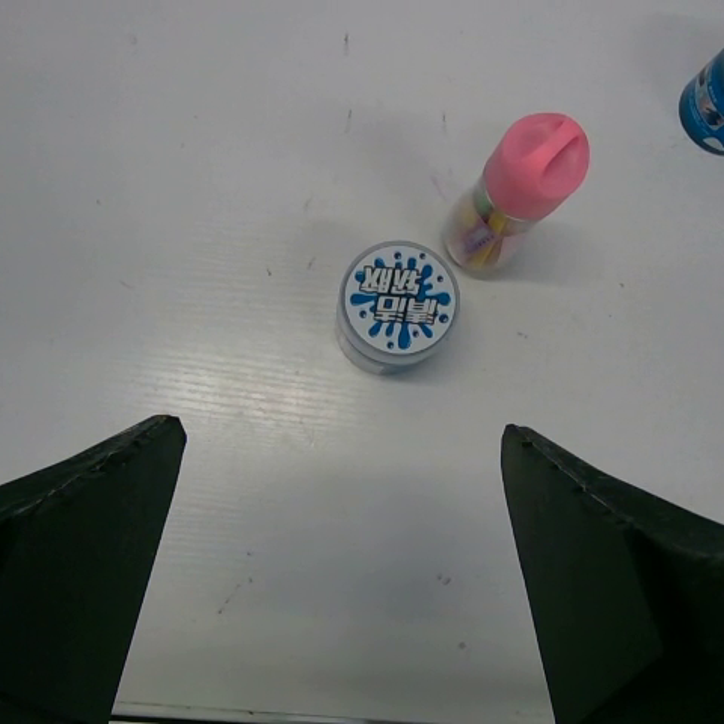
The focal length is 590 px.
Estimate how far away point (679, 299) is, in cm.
39.2
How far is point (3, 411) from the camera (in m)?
0.352
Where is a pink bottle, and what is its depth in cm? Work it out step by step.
Location: (537, 165)
Edges: (486, 163), (542, 218)
Apparent size = sqrt((542 - 486)^2 + (218 - 163)^2) = 78 px
Real size: about 3.7 cm
Distance from the camera = focal length * real size / apparent size = 590 * 3.7 / 78 = 28.0 cm
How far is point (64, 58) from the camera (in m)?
0.385
